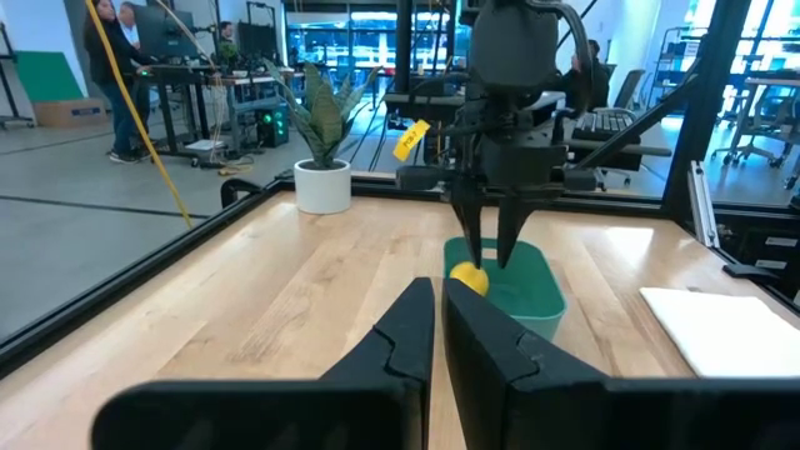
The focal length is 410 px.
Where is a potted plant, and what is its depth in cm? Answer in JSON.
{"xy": [323, 119], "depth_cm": 62.7}
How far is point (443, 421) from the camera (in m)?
0.290
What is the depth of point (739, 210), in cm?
69.3
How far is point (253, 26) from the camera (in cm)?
397.4
